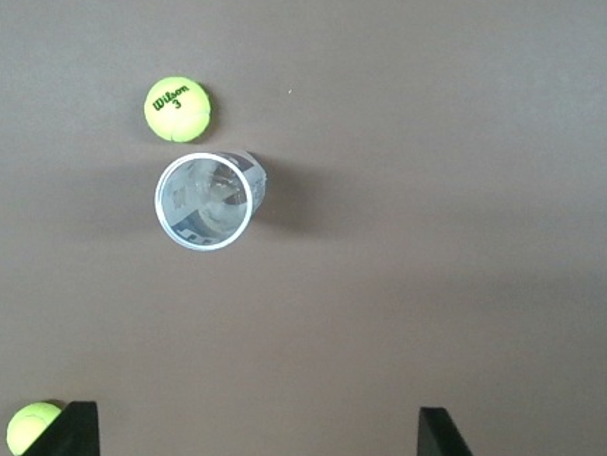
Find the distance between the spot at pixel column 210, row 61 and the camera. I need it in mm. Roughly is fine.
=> Its depth is about 609 mm.
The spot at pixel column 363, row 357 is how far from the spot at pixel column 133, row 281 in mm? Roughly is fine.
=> About 294 mm.
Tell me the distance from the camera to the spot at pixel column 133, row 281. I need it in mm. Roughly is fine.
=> The camera is 649 mm from the spot at pixel column 133, row 281.
